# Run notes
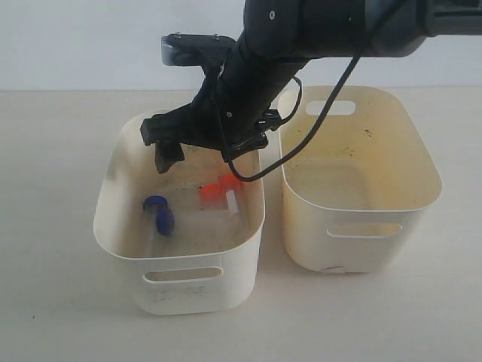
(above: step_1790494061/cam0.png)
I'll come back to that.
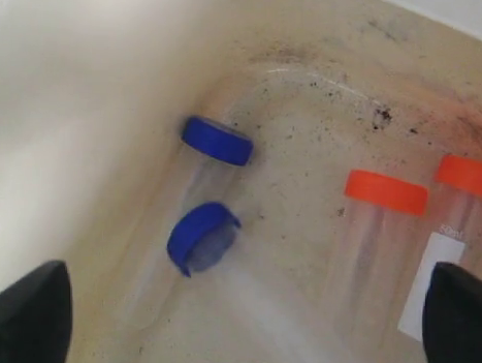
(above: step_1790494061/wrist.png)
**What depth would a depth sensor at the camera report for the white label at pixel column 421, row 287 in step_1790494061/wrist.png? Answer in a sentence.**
It's 0.109 m away.

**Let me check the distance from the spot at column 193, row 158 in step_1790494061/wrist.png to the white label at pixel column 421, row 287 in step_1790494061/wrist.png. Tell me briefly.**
roughly 0.166 m

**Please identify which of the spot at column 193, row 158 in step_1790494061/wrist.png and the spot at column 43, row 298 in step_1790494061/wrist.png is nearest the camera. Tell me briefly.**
Closer: the spot at column 43, row 298 in step_1790494061/wrist.png

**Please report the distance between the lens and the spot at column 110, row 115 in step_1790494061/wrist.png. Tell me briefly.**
Estimated at 0.196 m.

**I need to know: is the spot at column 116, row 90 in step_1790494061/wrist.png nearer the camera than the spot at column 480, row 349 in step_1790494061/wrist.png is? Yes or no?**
No

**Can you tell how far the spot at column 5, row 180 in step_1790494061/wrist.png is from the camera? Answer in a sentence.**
Its depth is about 0.170 m.

